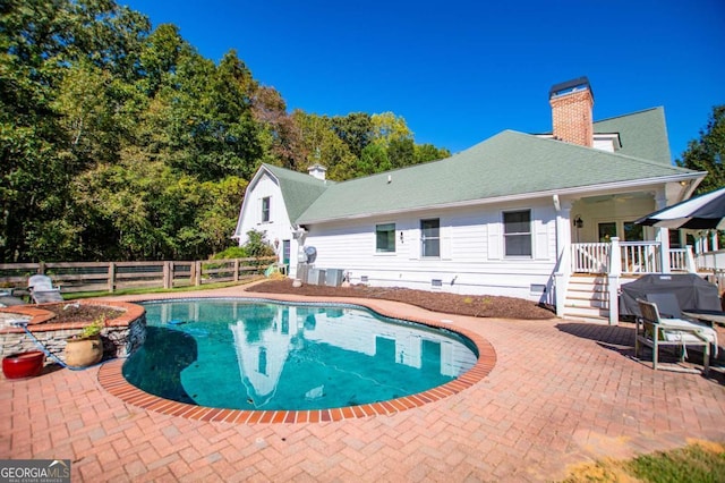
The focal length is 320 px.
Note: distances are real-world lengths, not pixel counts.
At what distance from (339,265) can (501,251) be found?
26.2 ft

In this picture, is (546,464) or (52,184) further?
(52,184)

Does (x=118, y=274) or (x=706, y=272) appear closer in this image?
(x=706, y=272)

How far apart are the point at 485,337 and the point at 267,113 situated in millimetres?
32327

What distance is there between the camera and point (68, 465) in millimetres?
2537

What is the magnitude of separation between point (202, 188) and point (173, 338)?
1572 cm

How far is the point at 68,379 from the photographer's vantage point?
4430 millimetres

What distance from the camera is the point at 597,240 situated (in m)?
12.9

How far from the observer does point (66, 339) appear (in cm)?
521

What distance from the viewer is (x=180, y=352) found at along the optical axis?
22.6 feet

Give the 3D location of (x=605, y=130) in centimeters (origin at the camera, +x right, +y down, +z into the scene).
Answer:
(1159, -527, 1515)

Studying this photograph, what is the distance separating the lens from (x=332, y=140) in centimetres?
3506

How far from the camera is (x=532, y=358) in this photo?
5254 mm

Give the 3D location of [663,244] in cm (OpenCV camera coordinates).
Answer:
(754, 7, 796)

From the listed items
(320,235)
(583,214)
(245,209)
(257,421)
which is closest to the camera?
(257,421)

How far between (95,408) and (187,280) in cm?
1331

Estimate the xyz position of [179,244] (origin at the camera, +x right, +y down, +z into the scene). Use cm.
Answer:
(-1125, 17, 1953)

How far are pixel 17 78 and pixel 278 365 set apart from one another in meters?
15.0

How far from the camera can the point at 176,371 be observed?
5781 mm

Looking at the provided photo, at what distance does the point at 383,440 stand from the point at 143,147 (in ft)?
82.4

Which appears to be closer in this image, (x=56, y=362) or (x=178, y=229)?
(x=56, y=362)

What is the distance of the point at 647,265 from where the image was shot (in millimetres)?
8297

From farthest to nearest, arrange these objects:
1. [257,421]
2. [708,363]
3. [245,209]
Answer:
[245,209]
[708,363]
[257,421]
